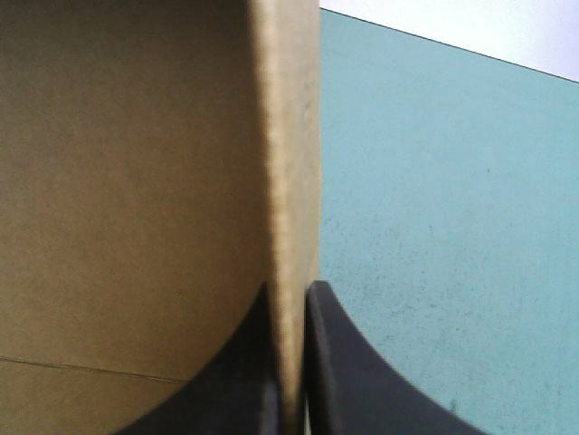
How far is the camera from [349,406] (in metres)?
0.07

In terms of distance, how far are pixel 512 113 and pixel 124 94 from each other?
0.42 m

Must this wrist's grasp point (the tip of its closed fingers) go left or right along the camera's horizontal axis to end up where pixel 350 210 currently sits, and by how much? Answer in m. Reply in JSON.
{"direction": "right", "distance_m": 0.055}

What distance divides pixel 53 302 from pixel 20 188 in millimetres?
47

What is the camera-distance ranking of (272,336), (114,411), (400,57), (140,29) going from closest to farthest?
(272,336) → (140,29) → (114,411) → (400,57)

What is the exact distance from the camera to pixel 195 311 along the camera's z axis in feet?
0.57

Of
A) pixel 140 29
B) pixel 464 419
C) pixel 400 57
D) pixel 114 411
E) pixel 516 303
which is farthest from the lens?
pixel 400 57

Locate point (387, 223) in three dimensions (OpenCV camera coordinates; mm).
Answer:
(89, 24, 403)

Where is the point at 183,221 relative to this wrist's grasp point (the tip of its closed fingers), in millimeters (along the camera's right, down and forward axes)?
(-40, -23, 43)

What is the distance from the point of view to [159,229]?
6.58 inches

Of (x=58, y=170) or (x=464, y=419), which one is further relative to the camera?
(x=464, y=419)

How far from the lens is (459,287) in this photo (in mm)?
386

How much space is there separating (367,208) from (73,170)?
285 mm

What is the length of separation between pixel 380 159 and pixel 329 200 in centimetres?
6.7

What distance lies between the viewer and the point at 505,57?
1.597ft

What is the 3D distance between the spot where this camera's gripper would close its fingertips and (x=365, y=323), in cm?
26.3

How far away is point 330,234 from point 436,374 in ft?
0.46

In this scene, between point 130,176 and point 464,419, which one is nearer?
point 130,176

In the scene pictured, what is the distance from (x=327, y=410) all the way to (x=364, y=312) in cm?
31.8

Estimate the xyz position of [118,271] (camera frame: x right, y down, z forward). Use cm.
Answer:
(-6.5, 2.9, 17.3)

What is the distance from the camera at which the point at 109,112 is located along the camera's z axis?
159 millimetres

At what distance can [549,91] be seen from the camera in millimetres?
475

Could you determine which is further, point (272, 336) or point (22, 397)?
point (22, 397)

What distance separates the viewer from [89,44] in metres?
0.15

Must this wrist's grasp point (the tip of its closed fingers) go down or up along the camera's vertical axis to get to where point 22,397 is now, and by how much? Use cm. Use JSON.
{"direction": "down", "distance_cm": 5.3}

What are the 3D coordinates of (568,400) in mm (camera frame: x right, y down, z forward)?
(223, 163, 359)

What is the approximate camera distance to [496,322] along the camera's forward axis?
1.239 feet
